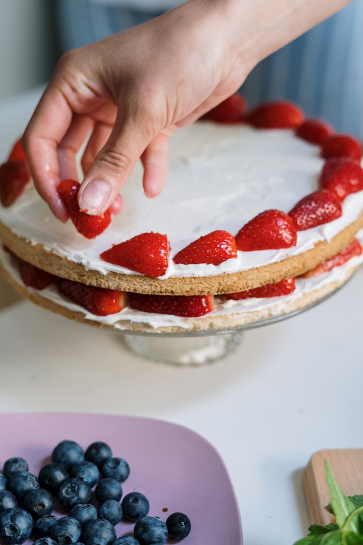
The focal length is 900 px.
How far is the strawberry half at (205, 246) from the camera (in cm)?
51.9
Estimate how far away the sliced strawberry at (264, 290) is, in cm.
54.5
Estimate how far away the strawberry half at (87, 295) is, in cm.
53.7
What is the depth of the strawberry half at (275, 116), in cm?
69.4
